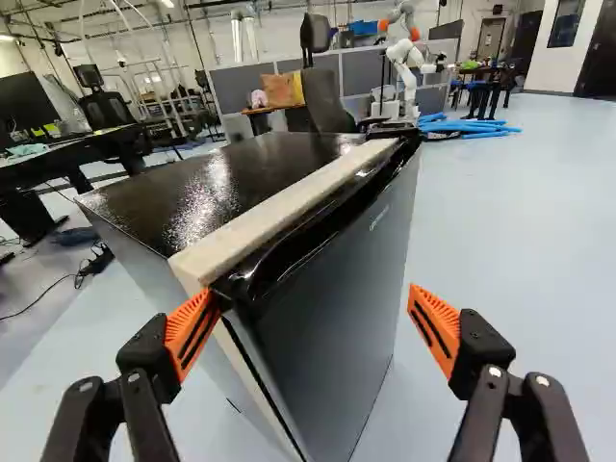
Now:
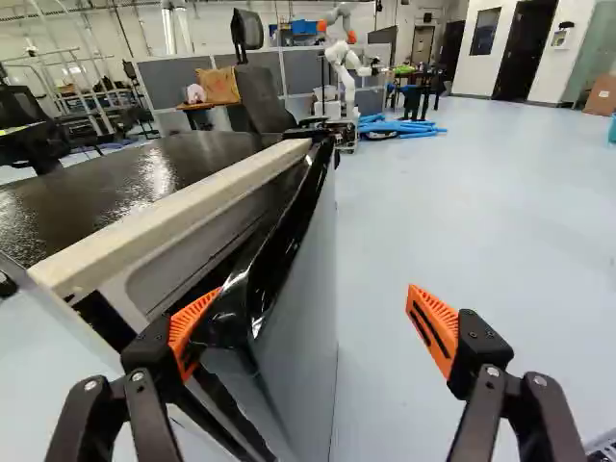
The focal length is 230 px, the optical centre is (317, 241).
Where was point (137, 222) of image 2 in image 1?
[257, 219]
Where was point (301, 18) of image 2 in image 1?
[359, 19]
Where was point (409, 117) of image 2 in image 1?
[475, 116]
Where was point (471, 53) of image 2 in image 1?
[549, 45]
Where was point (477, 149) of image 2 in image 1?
[558, 152]
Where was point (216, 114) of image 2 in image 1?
[275, 117]
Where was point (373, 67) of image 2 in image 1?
[439, 64]
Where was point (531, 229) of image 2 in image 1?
out of view
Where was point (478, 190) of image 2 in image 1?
[560, 198]
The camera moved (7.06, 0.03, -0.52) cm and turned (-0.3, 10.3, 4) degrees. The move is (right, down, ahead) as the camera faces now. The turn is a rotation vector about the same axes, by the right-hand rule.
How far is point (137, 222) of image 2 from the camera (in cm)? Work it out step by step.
Match in image 1: (257, 219)
Lens distortion: small
With the camera's turn undone = (257, 219) rotated by (0.3, -10.3, -4) degrees = (209, 222)
Shift in x = 209 - 137 = 72 px
Pixels from centre = 209 - 317 = -108 px
Depth = (focal length * move right - pixels from centre * move ahead) / shift = (230 * 7.06 - (-108) * (-0.52)) / 72 = (1623.8 - 56.16) / 72 = 1567.64 / 72 = 21.8 cm
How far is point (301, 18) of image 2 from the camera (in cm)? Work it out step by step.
Match in image 1: (359, 19)
Lens distortion: small
With the camera's turn undone = (359, 19) rotated by (0.3, -10.3, -4) degrees = (302, 18)
Shift in x = 302 - 301 = 1 px, too small to triangulate
Depth: about 689.7 cm
